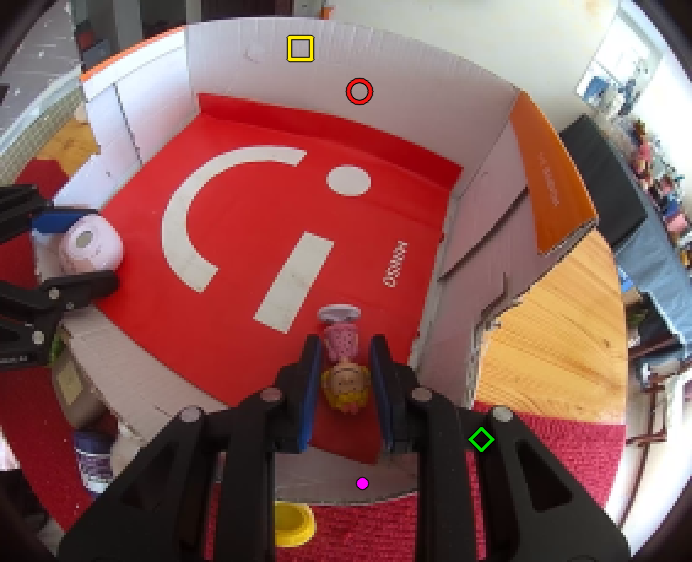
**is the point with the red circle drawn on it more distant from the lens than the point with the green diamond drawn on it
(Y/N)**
Y

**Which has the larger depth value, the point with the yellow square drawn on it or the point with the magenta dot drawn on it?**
The point with the yellow square drawn on it

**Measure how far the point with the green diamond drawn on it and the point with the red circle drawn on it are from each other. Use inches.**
Roughly 8.2 in

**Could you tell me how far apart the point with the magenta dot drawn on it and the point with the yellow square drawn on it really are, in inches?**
Roughly 10.1 in

